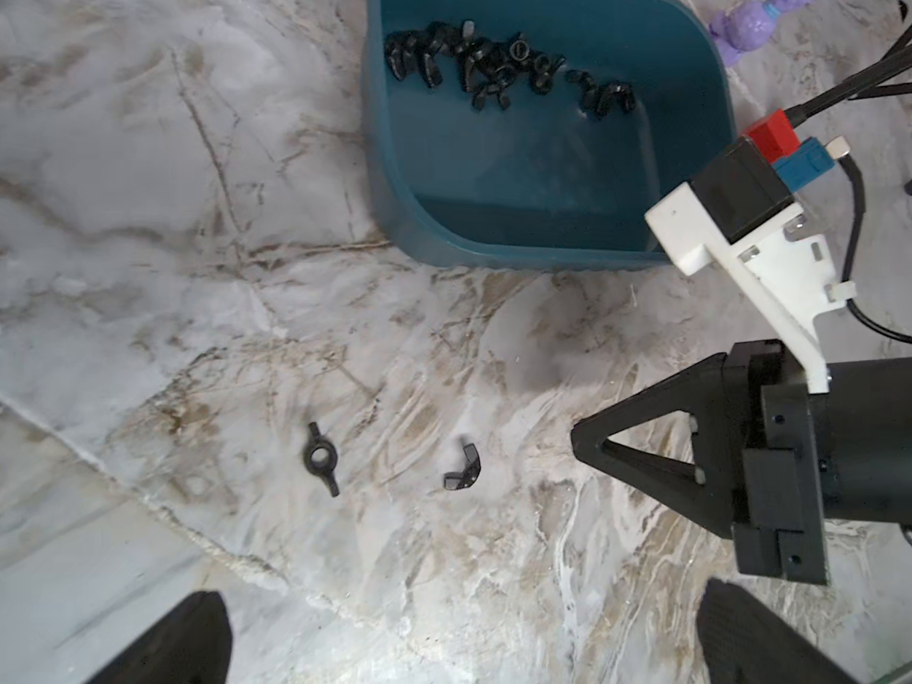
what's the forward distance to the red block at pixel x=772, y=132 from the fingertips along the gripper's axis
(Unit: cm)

About 36.7 cm

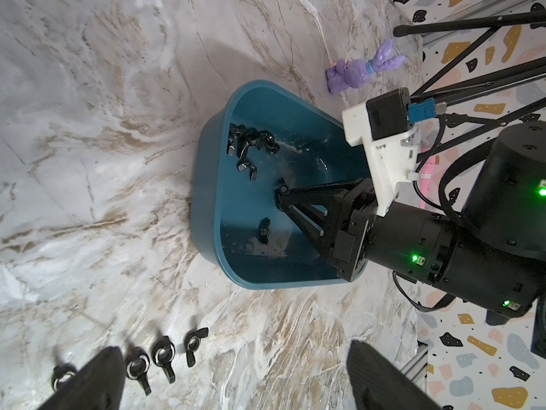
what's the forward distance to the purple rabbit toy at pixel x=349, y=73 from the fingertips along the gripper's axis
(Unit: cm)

About 31.9 cm

